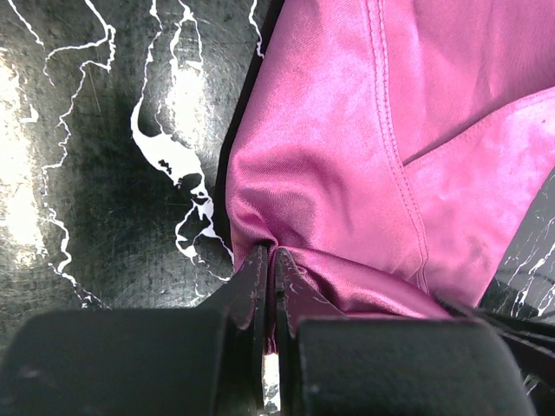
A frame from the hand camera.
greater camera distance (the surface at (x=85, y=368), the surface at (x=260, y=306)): the surface at (x=260, y=306)
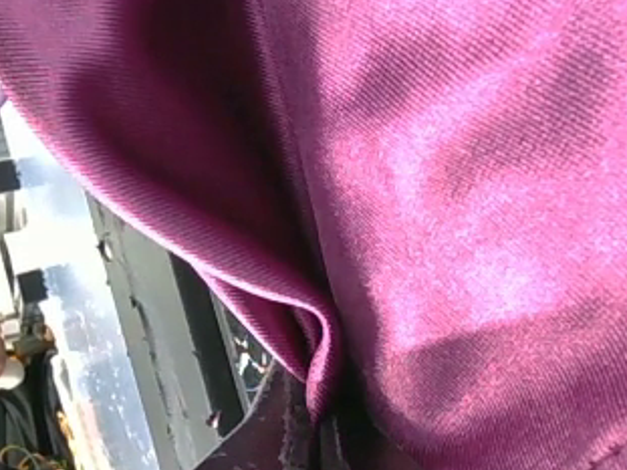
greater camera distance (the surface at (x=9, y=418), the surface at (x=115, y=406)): the surface at (x=9, y=418)
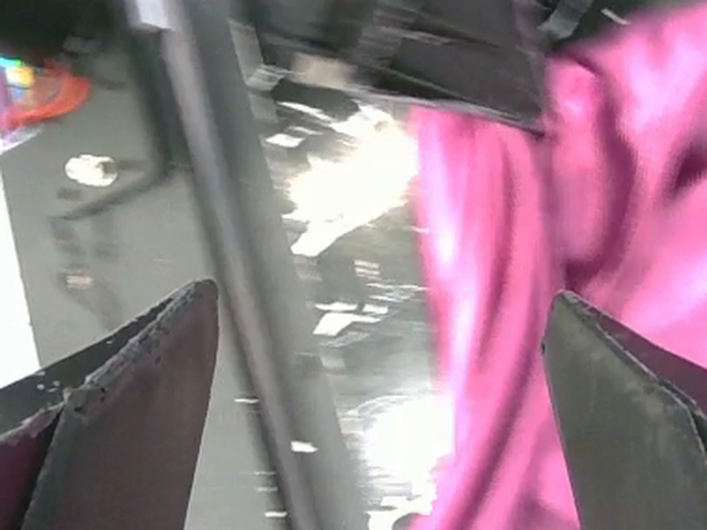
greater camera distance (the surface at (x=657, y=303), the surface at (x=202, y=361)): the surface at (x=657, y=303)
